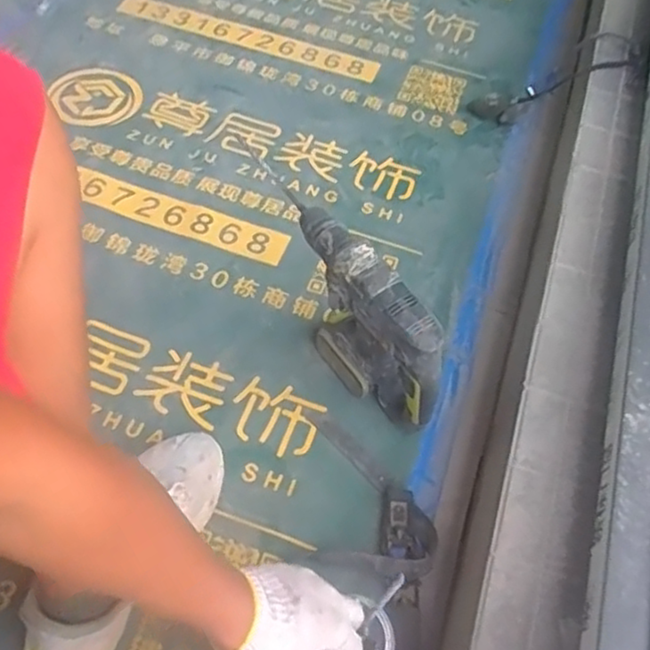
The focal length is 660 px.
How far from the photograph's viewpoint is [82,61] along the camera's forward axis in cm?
122.6

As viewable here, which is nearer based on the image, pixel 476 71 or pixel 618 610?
pixel 618 610

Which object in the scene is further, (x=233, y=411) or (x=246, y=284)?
(x=246, y=284)

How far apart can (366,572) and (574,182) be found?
0.60 m

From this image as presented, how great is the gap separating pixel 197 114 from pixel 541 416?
2.597 ft

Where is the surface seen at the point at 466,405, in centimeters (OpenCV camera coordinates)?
(19.3, 11.0, 90.3)

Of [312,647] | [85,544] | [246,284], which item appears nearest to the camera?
[85,544]

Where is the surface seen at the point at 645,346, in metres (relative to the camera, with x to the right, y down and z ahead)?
(0.341, 0.023, 0.705)

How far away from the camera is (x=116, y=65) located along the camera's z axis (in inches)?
47.56

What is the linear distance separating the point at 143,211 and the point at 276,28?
52.8cm

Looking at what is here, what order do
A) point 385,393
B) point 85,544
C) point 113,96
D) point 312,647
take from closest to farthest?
point 85,544, point 312,647, point 385,393, point 113,96

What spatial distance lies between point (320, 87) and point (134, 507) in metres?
1.01

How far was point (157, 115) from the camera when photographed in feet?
3.80

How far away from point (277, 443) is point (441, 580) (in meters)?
0.26

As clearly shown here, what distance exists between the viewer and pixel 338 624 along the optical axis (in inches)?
22.02

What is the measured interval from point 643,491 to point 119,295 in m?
0.71

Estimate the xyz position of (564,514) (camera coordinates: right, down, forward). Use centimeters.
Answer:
(24.5, 19.3, 67.4)

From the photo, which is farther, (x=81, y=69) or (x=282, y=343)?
(x=81, y=69)

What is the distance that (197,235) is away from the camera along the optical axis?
40.36 inches

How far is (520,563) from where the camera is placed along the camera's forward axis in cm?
65.2

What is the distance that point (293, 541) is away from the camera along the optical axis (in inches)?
30.54

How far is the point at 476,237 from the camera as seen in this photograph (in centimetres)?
104.7

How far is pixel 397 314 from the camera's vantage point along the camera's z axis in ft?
2.41
